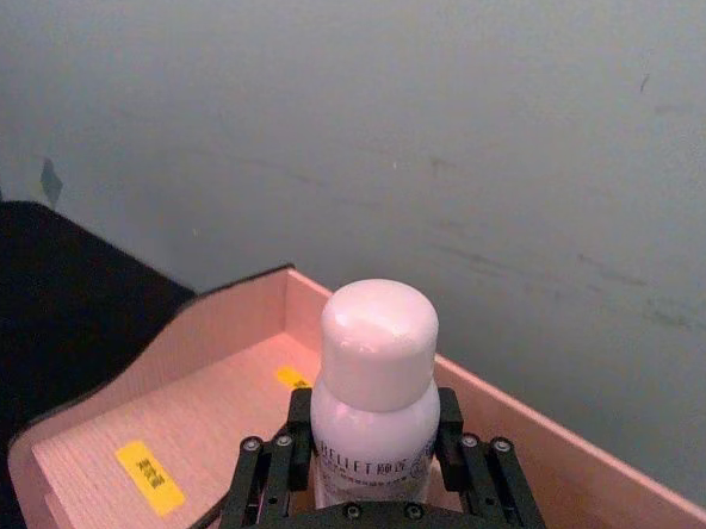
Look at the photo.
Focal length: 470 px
more remote of the point at x=137, y=465 and the point at x=613, y=435: the point at x=613, y=435
viewer distance to the point at x=580, y=7: 24.5 centimetres
the point at x=351, y=259 depth estimate: 39.8 centimetres
the point at x=361, y=408 camera depth: 13.0 centimetres
depth reading for the point at x=177, y=443: 25.8 centimetres
depth at the point at x=699, y=367: 27.0 centimetres
the point at x=137, y=465 ↔ the point at x=613, y=435 distance: 29.5 centimetres
d(the point at x=351, y=259, the point at x=699, y=367): 24.7 centimetres
